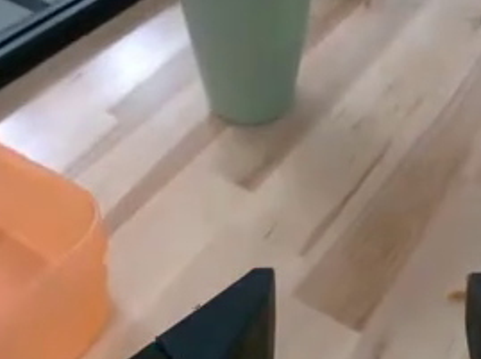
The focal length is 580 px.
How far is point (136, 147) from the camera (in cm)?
33.6
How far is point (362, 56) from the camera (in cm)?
40.5
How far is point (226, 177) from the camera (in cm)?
32.3
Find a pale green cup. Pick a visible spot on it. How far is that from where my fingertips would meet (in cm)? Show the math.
Where the fingertips would meet: pixel (372, 308), depth ≈ 11.0 cm
Pale green cup: pixel (245, 4), depth ≈ 28.0 cm
Ahead = object depth - fingertip depth = 28.0 - 11.0 = 17.0 cm
Right of the fingertips ≈ -4.5 cm
Down from the fingertips ≈ -11.7 cm
Distance = sqrt(ahead^2 + right^2 + down^2) = sqrt(17.0^2 + (-4.5)^2 + (-11.7)^2) = 21.1 cm
